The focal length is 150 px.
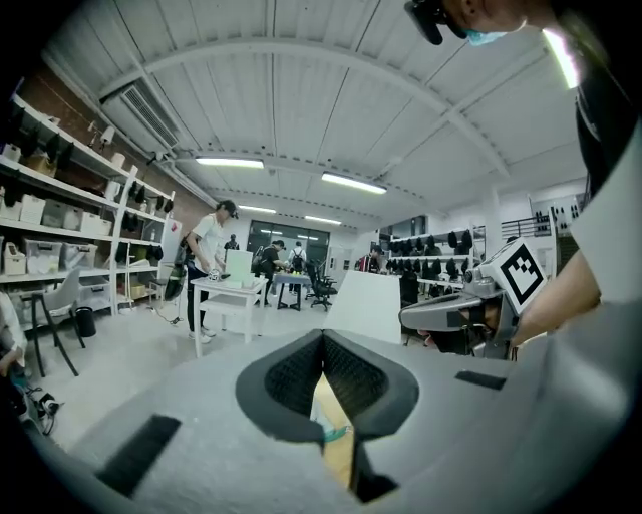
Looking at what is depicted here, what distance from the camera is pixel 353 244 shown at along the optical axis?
5.173 metres

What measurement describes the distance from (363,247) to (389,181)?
8.862ft

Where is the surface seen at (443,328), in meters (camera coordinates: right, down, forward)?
(0.157, 0.094, 0.152)

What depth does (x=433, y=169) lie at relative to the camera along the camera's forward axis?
2.096 meters

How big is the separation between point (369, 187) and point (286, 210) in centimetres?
290.0

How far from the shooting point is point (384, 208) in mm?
4158

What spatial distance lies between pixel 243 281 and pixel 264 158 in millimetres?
2428

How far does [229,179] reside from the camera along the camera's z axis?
133.70 inches

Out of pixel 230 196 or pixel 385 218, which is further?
pixel 385 218

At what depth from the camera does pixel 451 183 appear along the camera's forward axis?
7.488 ft

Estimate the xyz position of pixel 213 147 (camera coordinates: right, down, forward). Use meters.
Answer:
(-2.039, -2.046, 2.127)

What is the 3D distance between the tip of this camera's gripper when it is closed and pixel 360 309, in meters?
0.251

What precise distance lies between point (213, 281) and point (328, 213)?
4.188 metres

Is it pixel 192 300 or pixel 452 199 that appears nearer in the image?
pixel 192 300

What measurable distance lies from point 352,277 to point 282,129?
8.169ft

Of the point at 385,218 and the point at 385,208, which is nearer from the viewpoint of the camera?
the point at 385,208

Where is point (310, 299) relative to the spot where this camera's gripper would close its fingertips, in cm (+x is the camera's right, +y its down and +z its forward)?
(-33.0, 126.5, 427.2)

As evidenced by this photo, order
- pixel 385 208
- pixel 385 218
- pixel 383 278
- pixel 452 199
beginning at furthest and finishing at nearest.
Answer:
1. pixel 385 218
2. pixel 385 208
3. pixel 452 199
4. pixel 383 278

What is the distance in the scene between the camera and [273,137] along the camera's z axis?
6.519ft

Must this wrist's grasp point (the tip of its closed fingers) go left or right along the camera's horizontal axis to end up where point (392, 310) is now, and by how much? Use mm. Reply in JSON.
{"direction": "right", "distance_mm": 164}

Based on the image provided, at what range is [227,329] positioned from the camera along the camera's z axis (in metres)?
1.832

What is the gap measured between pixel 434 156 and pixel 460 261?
67.72 inches

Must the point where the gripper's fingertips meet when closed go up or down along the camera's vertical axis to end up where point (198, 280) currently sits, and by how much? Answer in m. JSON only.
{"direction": "down", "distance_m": 0.178}

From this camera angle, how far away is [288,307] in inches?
130.82

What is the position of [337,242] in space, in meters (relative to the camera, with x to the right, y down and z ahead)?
(0.553, -0.440, 5.113)

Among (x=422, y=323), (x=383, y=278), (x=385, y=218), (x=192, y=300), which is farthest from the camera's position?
(x=385, y=218)

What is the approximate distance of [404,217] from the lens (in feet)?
14.704
